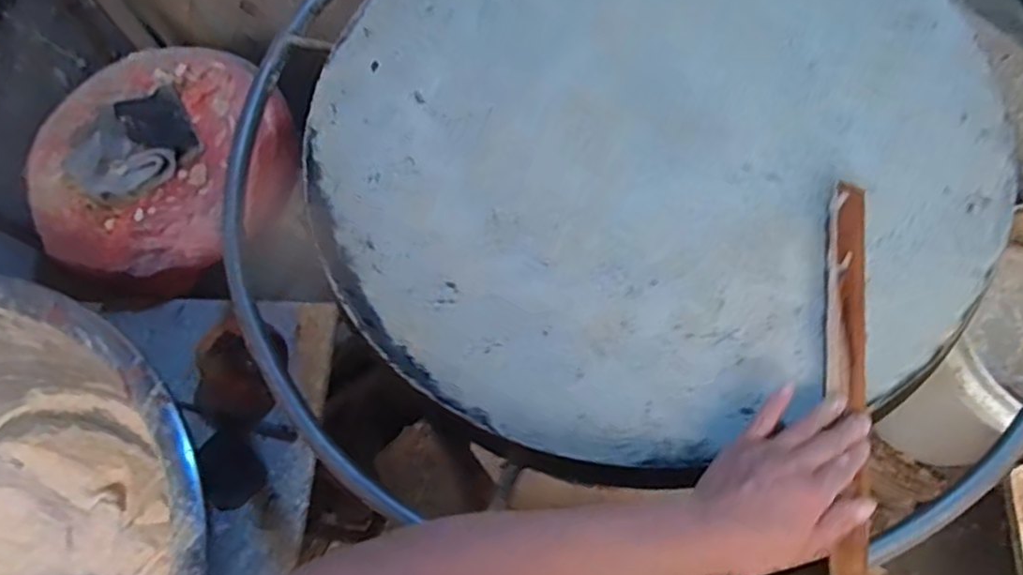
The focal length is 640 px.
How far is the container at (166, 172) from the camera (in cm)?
80.3
